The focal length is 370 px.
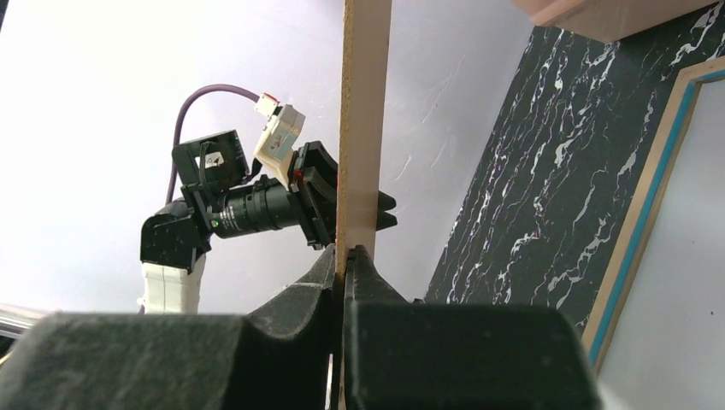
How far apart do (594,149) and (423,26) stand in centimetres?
43.7

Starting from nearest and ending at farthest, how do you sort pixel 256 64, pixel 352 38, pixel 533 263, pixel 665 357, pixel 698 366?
pixel 352 38, pixel 698 366, pixel 665 357, pixel 533 263, pixel 256 64

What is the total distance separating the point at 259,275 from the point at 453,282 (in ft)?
1.327

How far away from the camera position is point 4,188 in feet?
2.343

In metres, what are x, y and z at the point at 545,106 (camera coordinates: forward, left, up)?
(0.609, -0.301, 0.170)

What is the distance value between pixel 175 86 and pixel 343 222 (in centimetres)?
72.9

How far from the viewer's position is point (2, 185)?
2.339ft

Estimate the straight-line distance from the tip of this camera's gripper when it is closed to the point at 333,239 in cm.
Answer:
25.6

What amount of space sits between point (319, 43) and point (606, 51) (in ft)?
1.599

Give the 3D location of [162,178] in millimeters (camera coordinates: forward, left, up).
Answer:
(738, 403, 60)

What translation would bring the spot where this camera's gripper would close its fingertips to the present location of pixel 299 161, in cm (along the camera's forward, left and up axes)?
(23.7, 5.8, 6.7)

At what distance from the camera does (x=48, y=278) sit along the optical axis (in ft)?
2.459

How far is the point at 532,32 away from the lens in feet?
2.439

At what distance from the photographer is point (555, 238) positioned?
47.9 cm

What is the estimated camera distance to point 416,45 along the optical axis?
746mm

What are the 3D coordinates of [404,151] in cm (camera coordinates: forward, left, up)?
(77.7, -8.7, 12.0)

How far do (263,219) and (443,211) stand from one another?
0.490m

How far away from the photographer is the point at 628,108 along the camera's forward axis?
0.431 meters

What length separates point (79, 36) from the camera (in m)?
0.678

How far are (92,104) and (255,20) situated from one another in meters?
0.351

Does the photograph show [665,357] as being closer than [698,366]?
No

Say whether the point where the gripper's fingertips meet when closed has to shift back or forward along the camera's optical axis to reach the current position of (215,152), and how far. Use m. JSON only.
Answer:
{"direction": "forward", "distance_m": 0.240}

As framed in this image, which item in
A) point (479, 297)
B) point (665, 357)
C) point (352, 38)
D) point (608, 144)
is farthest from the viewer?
point (479, 297)

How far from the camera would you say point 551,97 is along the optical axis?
0.600m

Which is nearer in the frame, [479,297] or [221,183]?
[221,183]

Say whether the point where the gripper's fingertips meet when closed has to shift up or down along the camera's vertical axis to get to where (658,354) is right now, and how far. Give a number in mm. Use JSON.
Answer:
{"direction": "down", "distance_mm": 101}

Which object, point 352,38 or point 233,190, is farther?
point 233,190
